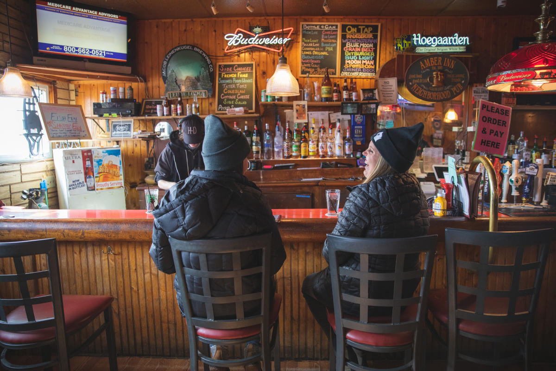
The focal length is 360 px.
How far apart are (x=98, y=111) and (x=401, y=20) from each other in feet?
13.8

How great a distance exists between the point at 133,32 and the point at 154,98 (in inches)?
35.0

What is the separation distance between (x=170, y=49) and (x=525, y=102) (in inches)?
188

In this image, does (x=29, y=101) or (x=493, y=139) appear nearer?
(x=493, y=139)

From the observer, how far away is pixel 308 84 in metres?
4.82

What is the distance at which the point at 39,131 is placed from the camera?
416 cm

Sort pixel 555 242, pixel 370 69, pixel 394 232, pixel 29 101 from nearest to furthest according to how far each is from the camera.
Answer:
1. pixel 394 232
2. pixel 555 242
3. pixel 29 101
4. pixel 370 69

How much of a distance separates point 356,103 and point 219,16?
2166 millimetres

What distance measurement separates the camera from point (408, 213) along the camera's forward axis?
1.49 m

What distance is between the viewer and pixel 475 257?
7.04 ft

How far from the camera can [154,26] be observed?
487cm

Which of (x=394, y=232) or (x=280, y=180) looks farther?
(x=280, y=180)

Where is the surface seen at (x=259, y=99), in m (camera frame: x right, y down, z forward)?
(-0.25, -1.18, 4.92)

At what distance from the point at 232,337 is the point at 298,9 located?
4228 mm

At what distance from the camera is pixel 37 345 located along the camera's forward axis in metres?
1.55

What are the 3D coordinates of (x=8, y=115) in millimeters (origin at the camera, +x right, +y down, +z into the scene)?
(-2901, -750, 3842)

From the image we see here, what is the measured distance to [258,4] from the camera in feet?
14.3

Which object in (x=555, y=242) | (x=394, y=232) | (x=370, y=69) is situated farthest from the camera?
(x=370, y=69)

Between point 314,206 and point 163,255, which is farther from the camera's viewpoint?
point 314,206

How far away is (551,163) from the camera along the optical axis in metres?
4.69

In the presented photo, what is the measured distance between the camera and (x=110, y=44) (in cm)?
443

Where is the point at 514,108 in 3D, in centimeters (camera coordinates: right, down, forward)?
(312, -101, 470)

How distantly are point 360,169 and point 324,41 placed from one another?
1809mm
